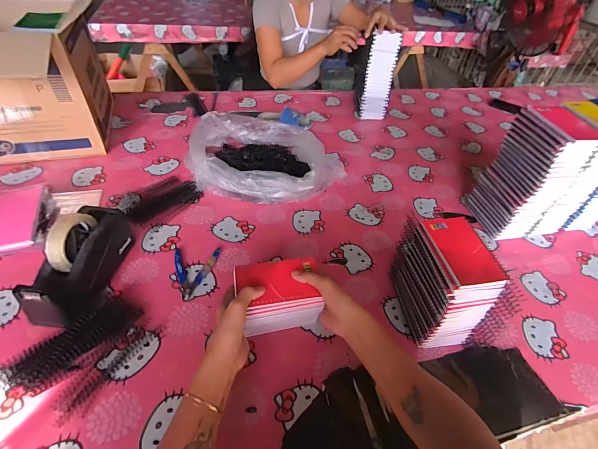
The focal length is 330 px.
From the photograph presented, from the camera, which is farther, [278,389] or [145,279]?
[145,279]

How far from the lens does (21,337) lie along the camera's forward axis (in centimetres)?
56.5

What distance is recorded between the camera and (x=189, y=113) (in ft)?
3.736

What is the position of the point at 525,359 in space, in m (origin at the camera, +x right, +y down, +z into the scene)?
(0.408, 0.244, 0.560)

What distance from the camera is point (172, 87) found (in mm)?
2458

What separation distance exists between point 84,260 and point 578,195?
1013mm

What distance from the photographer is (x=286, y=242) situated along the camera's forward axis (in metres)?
0.732

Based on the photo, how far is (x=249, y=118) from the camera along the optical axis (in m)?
0.948

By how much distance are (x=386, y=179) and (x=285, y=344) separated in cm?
56.0

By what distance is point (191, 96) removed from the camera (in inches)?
47.70

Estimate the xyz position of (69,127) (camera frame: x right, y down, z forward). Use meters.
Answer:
(-0.575, -0.245, 0.864)

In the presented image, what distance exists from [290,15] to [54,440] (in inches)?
52.78

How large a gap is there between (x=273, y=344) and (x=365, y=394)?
170 millimetres

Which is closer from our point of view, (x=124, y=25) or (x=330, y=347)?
(x=330, y=347)

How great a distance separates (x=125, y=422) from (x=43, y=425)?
103mm

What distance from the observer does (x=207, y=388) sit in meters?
0.412

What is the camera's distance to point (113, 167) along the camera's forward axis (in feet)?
2.966

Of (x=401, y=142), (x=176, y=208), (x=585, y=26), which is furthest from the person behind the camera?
(x=585, y=26)

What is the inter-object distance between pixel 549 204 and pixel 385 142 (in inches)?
20.46

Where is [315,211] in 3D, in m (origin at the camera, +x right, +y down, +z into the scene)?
(0.043, -0.032, 0.809)

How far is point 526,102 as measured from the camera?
1.417 meters

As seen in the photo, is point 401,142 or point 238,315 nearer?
point 238,315

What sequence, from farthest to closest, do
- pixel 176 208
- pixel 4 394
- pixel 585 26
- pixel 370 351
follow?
pixel 585 26
pixel 176 208
pixel 4 394
pixel 370 351
